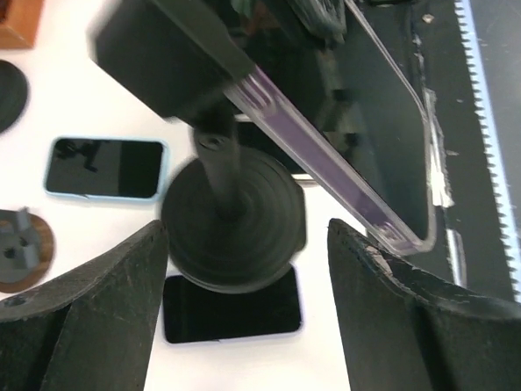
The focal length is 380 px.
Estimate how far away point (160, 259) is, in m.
0.136
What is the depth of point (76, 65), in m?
0.502
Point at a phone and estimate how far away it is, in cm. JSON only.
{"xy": [99, 169], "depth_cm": 44.9}
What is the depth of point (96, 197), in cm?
44.1
